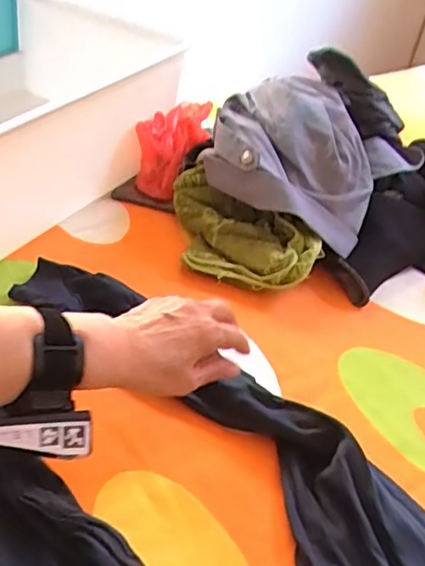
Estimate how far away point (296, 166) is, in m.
0.68
